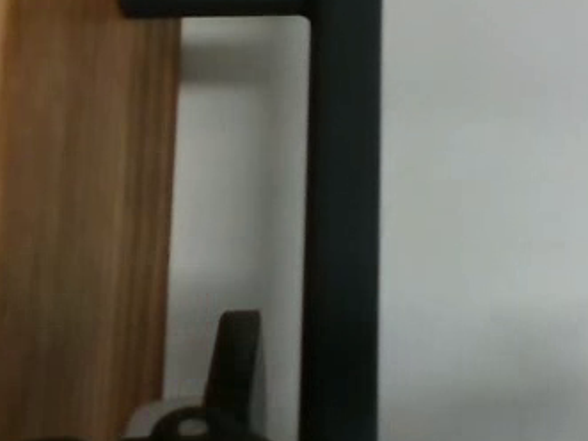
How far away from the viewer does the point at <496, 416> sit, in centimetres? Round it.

25 centimetres

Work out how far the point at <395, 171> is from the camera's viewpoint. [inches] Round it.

11 inches

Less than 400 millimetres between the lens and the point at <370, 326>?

yes

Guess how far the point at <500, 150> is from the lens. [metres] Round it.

0.27 metres

